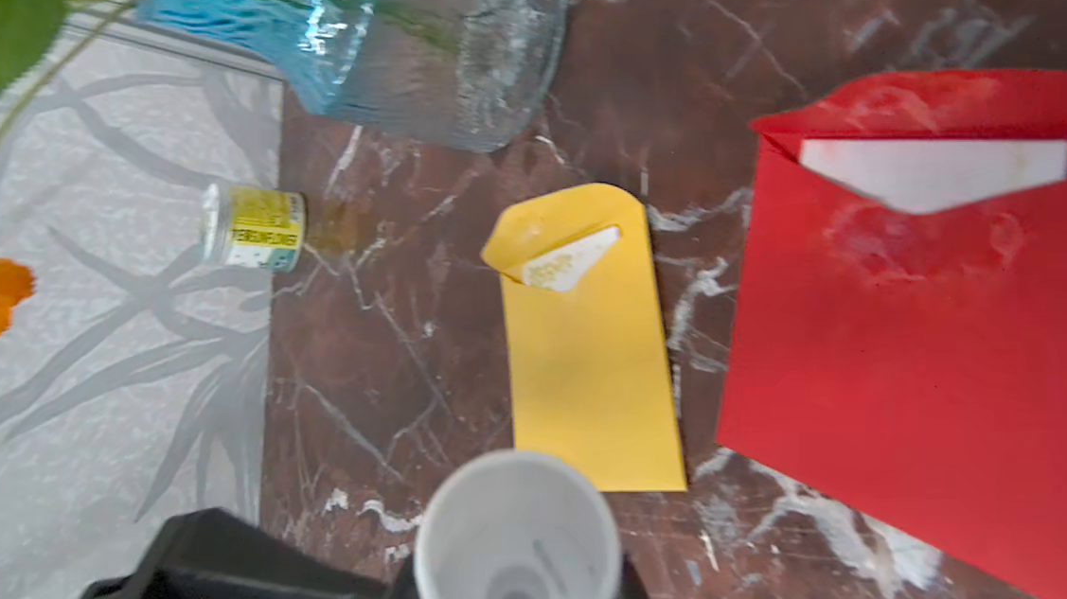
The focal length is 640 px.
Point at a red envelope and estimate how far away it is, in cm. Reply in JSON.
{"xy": [939, 341], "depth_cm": 18.4}
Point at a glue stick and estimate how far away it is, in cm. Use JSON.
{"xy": [542, 554], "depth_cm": 7.0}
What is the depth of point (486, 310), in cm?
38.1
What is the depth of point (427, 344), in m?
0.43
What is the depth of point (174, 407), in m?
0.71
